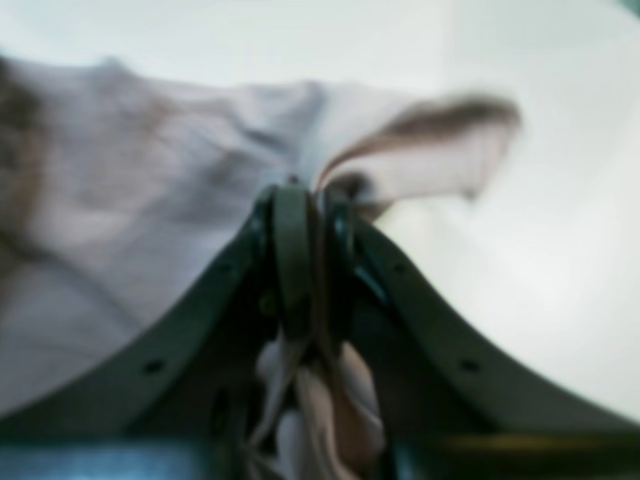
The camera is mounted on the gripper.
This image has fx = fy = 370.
Is the surface at (219,315) further away from the camera than the surface at (485,219)?
Options: No | Yes
-> No
Tell me how far into the scene the surface at (136,236) sits, measured from the camera.
Options: 31.5 cm | 59.7 cm | 16.6 cm | 113.2 cm
-> 16.6 cm
please estimate depth for the surface at (21,314)
Options: 33.1 cm | 15.6 cm
-> 15.6 cm
Of the surface at (637,323) and the surface at (233,213), which sits deeper in the scene?
Options: the surface at (637,323) | the surface at (233,213)
-> the surface at (637,323)
What distance separates the surface at (532,196) from the camera?
Options: 16.1 cm | 22.7 cm | 45.2 cm | 32.0 cm
-> 22.7 cm
